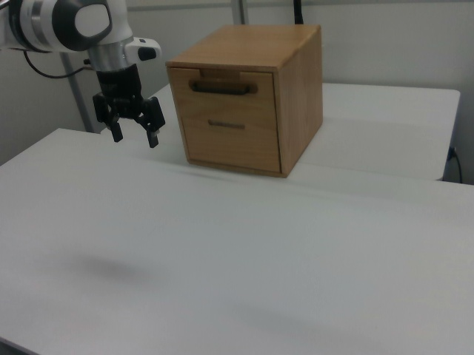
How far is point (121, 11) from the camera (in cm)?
77.6
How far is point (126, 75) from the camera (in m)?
0.823
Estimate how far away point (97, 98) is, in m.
0.895
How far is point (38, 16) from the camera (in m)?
0.681
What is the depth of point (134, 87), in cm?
84.5
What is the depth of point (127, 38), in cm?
79.7
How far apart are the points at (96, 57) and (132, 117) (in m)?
0.131
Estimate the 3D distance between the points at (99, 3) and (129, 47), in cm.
10.0
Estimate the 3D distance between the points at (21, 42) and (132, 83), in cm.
19.6
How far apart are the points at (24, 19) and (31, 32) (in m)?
0.020
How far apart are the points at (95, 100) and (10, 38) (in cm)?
20.4
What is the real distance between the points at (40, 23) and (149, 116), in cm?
24.8
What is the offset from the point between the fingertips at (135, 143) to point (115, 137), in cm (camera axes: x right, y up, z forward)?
-4.4, 1.3, 0.4
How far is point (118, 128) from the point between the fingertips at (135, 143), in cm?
5.1
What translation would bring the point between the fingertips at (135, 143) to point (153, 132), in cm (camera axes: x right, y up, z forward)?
4.5, 1.7, -4.5
